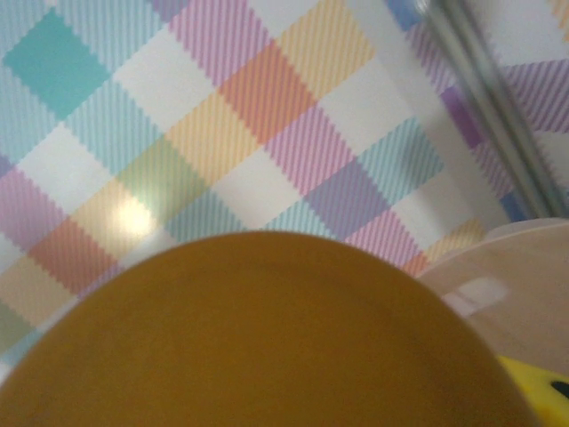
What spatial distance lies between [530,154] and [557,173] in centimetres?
3.9

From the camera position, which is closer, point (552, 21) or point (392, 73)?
point (552, 21)

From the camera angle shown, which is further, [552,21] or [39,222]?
[39,222]

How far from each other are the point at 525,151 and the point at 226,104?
1.242 feet

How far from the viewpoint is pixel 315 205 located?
1.562 feet

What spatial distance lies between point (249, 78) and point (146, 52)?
0.402ft

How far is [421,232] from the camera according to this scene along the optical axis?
0.497 meters

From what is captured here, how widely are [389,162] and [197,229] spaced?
27.4 centimetres

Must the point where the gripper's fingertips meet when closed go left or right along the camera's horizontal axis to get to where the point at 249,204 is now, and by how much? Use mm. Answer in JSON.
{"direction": "left", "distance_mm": 43}

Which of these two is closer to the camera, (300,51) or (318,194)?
(300,51)

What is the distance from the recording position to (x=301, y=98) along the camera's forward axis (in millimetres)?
429

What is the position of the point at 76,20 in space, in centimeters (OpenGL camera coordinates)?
(-23.1, 21.9, -39.0)

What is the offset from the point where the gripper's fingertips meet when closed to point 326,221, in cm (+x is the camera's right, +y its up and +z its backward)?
(6.3, 2.6, -39.2)

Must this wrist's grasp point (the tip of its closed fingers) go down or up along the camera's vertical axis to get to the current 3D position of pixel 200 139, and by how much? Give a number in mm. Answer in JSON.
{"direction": "up", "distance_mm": 130}

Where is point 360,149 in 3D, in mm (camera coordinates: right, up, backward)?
(104, 85, -454)

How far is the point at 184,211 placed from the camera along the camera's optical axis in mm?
470

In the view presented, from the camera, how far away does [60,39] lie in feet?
1.299

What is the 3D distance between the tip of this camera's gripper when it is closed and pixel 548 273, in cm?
23.4

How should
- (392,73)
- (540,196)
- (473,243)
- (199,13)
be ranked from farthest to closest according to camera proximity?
(473,243) > (540,196) > (392,73) > (199,13)

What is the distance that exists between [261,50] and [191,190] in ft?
0.640

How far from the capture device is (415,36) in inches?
16.26

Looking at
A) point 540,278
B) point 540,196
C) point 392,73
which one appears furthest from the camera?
point 540,196

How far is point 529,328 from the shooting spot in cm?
26.3

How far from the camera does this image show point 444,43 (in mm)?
400

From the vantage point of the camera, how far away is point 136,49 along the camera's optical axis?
402 millimetres

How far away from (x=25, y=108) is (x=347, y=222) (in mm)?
430

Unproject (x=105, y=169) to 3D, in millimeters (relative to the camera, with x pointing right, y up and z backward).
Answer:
(-225, 58, -447)
